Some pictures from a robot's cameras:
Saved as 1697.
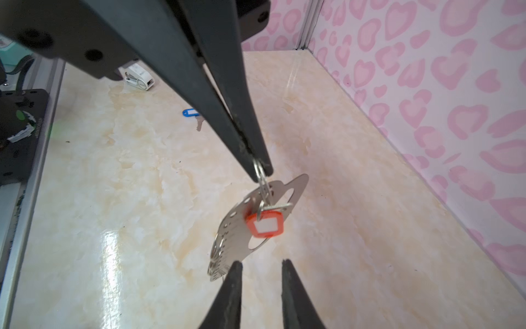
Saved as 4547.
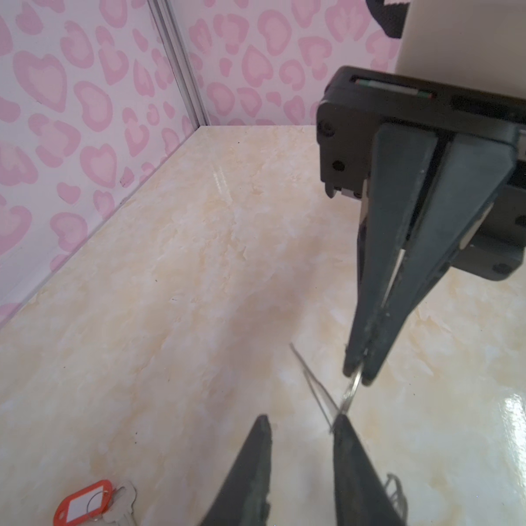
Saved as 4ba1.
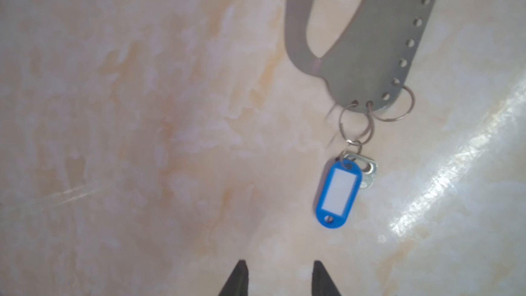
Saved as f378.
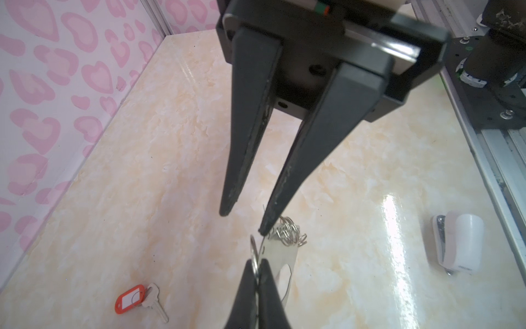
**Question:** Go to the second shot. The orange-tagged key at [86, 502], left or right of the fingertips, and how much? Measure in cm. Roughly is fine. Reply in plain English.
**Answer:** I need to move sideways to line up with the orange-tagged key at [86, 502], and the move is 17 cm left.

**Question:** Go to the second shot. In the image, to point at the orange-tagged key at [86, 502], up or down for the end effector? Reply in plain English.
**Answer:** In the camera picture, the jaws need to travel toward the orange-tagged key at [86, 502] by going down.

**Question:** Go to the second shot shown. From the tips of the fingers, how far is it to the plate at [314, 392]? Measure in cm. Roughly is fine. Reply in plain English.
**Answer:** The gap from the gripper tips to the plate at [314, 392] is around 19 cm.

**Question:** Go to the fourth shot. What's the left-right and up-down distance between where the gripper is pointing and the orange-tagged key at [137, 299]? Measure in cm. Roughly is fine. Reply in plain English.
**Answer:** To aim the arm at the orange-tagged key at [137, 299], jog it 16 cm left and 18 cm down.

